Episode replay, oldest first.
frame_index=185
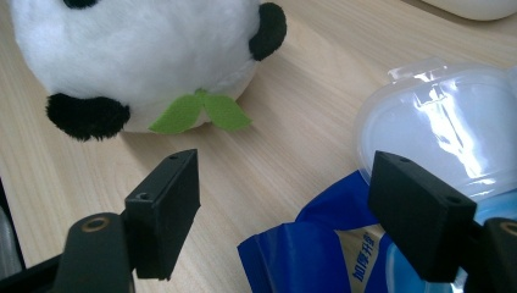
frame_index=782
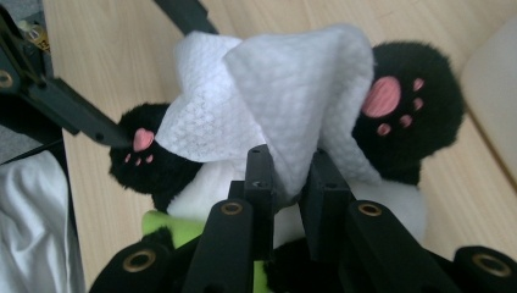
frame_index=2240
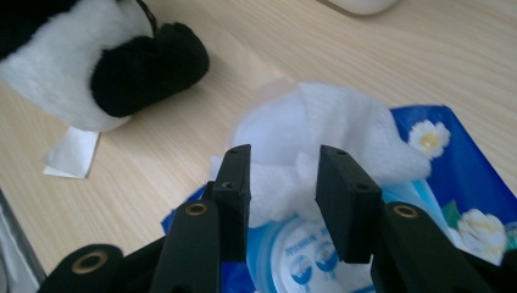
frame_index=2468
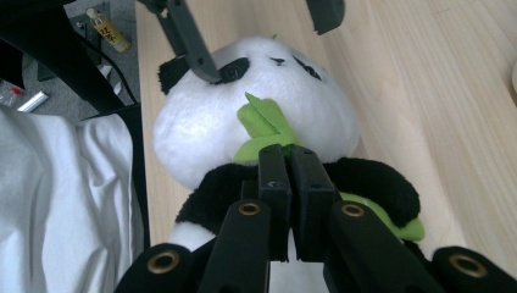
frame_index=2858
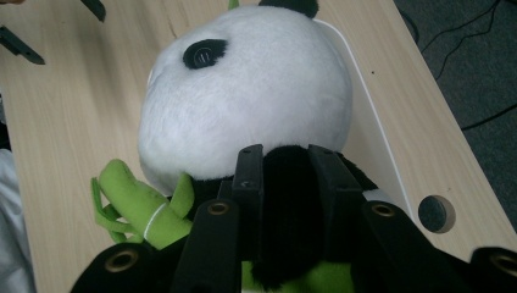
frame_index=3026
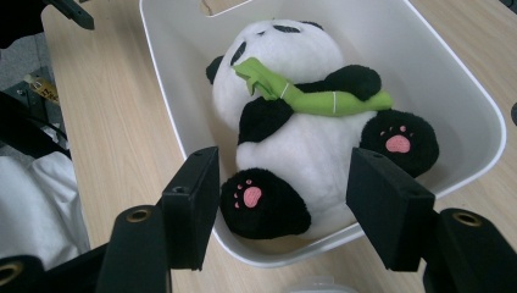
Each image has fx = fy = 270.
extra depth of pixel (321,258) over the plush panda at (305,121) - 68 millimetres
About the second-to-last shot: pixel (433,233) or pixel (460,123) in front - pixel (433,233)
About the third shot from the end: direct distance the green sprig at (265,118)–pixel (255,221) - 62 millimetres
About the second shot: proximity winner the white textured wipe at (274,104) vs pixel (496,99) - the white textured wipe at (274,104)
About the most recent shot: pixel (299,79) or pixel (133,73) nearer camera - pixel (299,79)
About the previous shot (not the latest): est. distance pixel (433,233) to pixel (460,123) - 1053 millimetres
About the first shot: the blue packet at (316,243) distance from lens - 96 millimetres
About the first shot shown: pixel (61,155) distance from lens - 188 millimetres
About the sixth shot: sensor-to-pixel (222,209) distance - 178 millimetres
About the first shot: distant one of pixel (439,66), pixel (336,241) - pixel (439,66)
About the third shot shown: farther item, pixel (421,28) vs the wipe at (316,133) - pixel (421,28)
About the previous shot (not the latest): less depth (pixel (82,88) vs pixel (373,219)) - pixel (373,219)
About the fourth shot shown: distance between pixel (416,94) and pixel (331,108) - 147 millimetres
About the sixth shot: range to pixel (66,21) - 455 millimetres
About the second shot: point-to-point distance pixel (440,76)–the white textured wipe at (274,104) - 72 millimetres
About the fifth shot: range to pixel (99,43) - 400 millimetres
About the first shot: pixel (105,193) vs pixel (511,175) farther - pixel (105,193)
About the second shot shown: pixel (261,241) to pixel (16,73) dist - 107 millimetres
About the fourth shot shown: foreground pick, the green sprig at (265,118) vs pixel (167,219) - the green sprig at (265,118)
